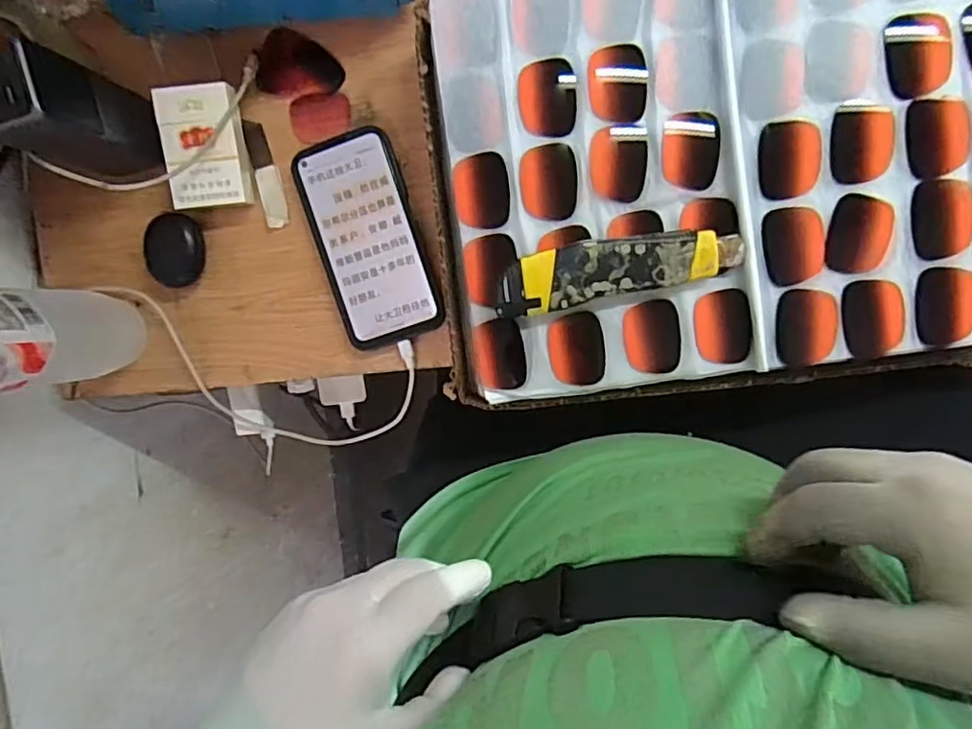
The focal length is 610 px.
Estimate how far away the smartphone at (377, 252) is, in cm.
48.8
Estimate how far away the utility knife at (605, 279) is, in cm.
39.4
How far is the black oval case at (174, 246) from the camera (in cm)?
50.3
